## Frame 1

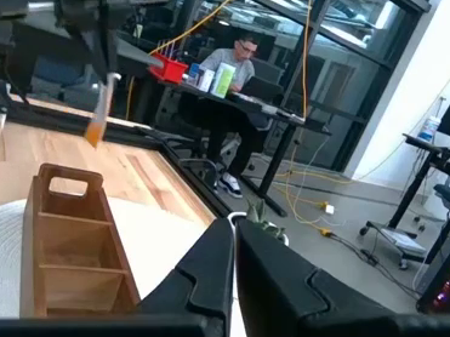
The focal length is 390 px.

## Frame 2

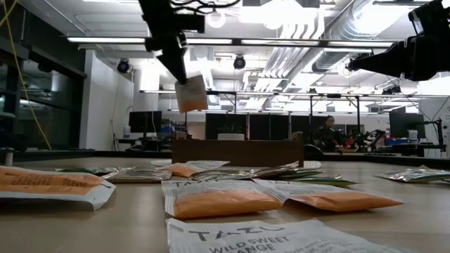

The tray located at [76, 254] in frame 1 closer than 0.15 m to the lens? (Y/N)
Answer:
N
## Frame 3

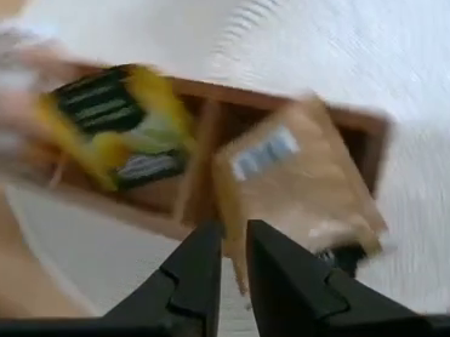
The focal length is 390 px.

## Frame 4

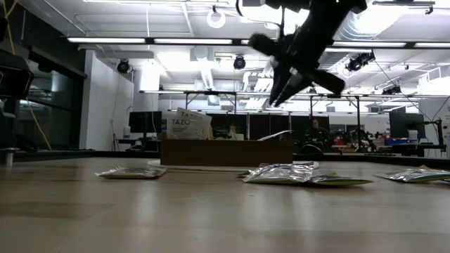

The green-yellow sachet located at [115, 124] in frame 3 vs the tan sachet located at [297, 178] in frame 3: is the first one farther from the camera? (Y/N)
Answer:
Y
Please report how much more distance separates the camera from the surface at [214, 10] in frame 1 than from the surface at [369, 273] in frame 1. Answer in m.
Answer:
0.942 m
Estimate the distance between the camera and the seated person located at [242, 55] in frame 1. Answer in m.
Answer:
3.431 m
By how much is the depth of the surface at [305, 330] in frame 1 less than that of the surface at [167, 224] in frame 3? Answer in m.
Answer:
0.135 m
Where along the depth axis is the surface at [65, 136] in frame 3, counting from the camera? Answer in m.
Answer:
0.201 m
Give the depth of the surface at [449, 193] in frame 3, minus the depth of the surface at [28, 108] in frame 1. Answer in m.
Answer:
-0.536 m
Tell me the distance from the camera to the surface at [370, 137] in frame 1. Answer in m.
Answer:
5.108 m
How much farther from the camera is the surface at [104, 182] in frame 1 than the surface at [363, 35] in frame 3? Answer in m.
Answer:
0.362 m
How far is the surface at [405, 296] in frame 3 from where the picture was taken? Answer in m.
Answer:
0.199 m
